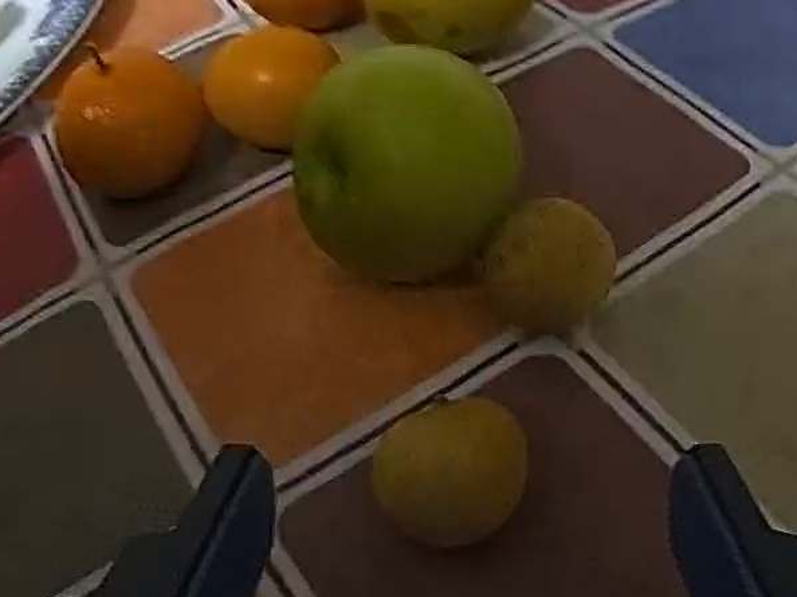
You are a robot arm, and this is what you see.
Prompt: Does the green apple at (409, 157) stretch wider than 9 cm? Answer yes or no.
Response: no

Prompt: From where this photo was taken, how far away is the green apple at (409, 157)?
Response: 15.6 cm

